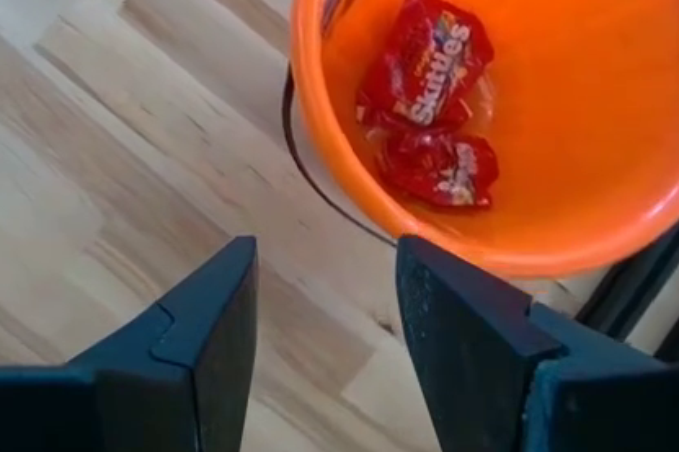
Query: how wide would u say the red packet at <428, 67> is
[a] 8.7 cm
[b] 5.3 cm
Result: [b]
